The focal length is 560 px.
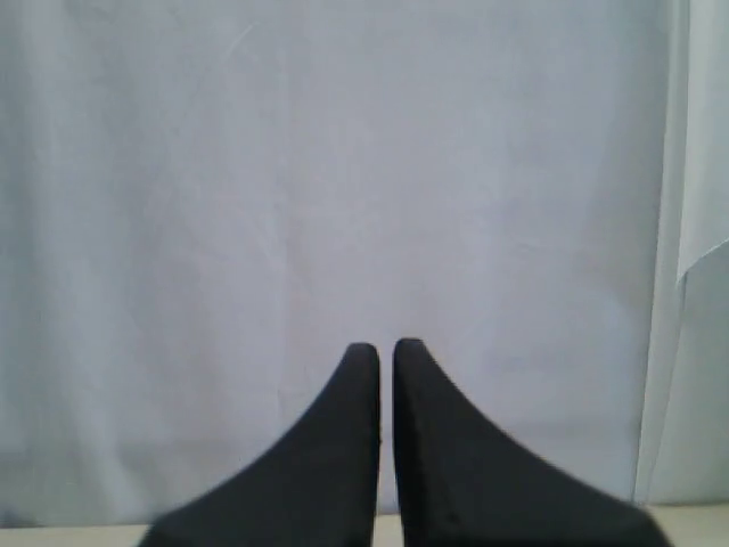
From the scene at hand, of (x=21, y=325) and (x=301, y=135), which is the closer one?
(x=301, y=135)

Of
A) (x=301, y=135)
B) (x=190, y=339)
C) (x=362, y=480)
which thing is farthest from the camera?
(x=190, y=339)

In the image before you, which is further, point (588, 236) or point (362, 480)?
point (588, 236)

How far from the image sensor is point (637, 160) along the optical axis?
0.677 meters

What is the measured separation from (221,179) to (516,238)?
37.2cm

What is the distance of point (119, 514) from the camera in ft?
2.553

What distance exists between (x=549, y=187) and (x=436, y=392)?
0.640 m

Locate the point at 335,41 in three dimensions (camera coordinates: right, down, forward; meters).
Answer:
(-0.033, -0.247, 0.663)

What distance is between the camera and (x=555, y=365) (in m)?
0.724

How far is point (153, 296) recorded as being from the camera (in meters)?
0.720

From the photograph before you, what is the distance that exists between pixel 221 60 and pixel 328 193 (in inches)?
7.85

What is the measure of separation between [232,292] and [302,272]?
0.304 ft

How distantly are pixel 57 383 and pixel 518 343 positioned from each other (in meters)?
0.604

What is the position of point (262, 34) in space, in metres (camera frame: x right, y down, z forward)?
(-0.119, -0.254, 0.663)

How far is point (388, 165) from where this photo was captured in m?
0.686

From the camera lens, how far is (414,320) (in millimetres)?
719

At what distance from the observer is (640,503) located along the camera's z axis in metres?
0.745

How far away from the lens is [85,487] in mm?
772

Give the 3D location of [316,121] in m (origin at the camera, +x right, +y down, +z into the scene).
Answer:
(-0.058, -0.157, 0.679)

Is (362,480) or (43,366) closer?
(362,480)

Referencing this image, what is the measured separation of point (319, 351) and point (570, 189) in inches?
14.69

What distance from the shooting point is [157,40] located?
0.666m

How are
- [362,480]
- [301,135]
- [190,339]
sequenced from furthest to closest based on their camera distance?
[190,339] > [301,135] > [362,480]
